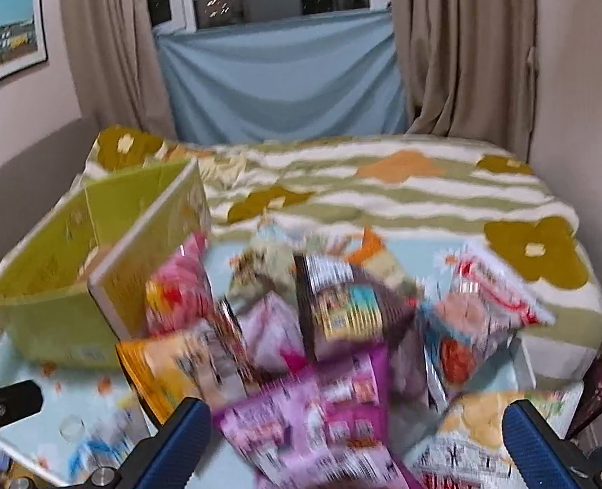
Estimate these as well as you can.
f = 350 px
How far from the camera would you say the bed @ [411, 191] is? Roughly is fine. Roughly 905 mm from the viewpoint.
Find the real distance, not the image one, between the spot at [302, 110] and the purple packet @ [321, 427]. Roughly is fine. 1624 mm or so.
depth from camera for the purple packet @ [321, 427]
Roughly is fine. About 174 mm from the camera.
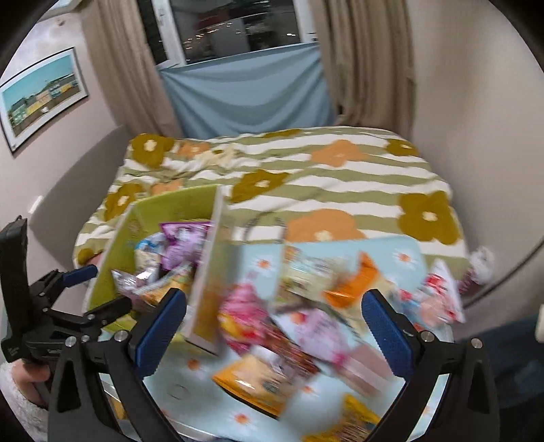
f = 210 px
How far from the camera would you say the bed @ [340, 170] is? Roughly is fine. Roughly 834 mm from the viewpoint.
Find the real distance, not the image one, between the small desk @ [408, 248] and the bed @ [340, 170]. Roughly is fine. 561 mm or so.
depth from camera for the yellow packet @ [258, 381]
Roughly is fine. About 216 mm from the camera.
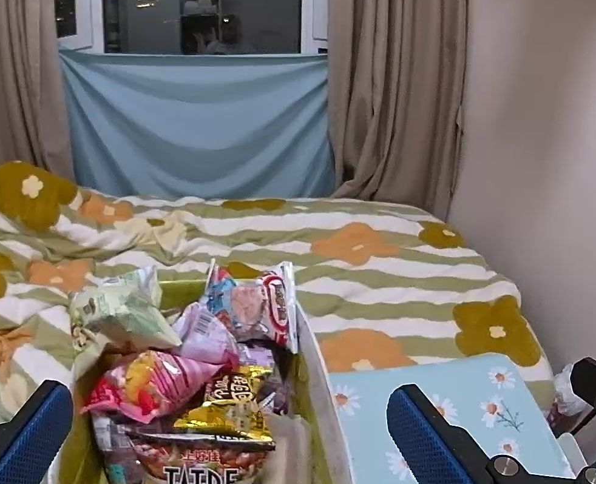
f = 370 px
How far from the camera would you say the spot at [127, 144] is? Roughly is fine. Roughly 1465 mm from the viewpoint.
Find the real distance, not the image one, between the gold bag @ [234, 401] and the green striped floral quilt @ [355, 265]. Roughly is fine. 818 mm or so.
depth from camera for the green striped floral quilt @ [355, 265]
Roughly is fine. About 1082 mm from the camera.
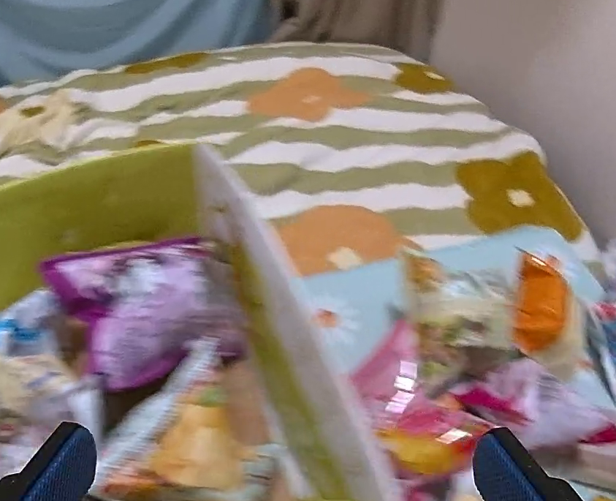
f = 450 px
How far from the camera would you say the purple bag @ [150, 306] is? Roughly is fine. Roughly 268 mm from the viewpoint.
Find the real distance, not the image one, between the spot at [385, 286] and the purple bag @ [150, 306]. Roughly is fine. 224 mm or so.
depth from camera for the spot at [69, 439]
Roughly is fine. About 84 mm from the camera.
